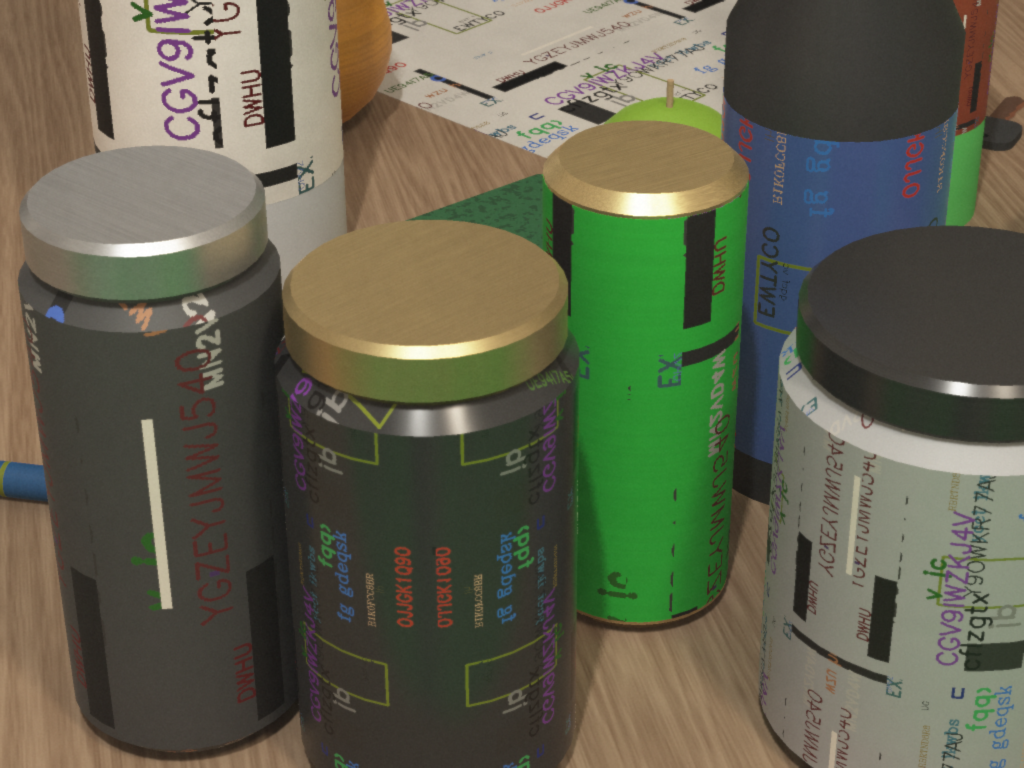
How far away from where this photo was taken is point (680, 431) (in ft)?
1.874

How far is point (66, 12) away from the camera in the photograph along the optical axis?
1016mm

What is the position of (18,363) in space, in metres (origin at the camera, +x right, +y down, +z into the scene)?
(-0.167, -0.007, 0.736)

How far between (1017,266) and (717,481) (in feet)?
0.350

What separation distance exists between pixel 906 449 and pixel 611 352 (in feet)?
0.318

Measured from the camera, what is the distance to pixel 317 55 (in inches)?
29.12

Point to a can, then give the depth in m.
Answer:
[651, 358], 0.558 m

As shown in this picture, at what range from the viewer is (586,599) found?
60.2cm

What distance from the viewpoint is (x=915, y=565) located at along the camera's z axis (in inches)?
19.69

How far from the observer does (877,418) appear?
0.492m

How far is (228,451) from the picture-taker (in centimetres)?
51.6

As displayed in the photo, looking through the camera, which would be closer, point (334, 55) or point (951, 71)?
point (951, 71)

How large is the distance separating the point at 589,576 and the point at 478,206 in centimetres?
19.0

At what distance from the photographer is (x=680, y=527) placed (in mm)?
587

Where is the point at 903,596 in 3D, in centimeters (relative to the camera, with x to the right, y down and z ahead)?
(9.1, 4.9, 50.6)

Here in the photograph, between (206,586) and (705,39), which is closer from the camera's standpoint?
(206,586)

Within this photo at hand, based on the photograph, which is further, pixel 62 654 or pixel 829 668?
pixel 62 654

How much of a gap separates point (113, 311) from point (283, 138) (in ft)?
0.841
